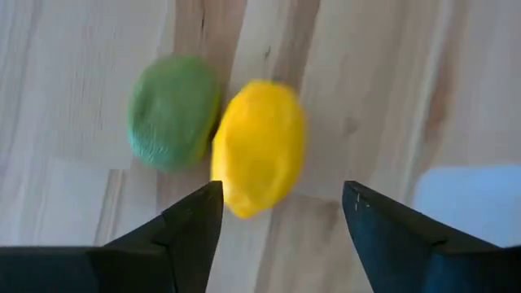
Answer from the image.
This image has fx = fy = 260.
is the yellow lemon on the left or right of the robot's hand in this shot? left
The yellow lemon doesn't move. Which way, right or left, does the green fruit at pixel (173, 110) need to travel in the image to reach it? right
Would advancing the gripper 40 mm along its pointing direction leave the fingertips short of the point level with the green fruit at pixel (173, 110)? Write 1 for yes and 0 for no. 0
